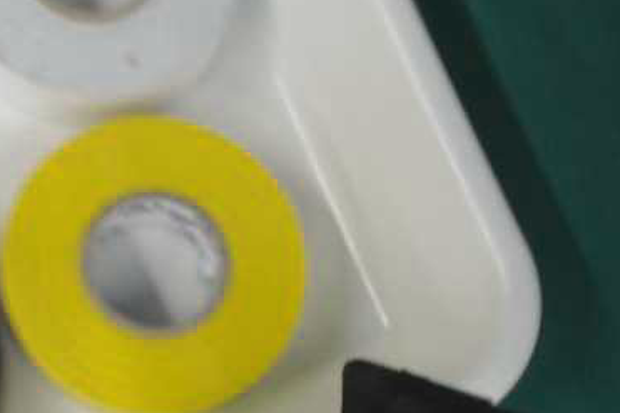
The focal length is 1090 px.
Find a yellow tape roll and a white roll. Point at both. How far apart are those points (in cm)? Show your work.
Yellow tape roll: pixel (131, 372), depth ≈ 25.8 cm
White roll: pixel (79, 25), depth ≈ 27.3 cm
Offset in the image plane ≈ 8.8 cm
Depth offset = 27.3 - 25.8 = 1.5 cm
Total distance = √(offset in the image plane² + depth offset²) = √(8.8² + 1.5²) = 8.9 cm
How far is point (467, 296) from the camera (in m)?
0.260
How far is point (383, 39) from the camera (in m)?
0.263
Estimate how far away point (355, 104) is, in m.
0.279
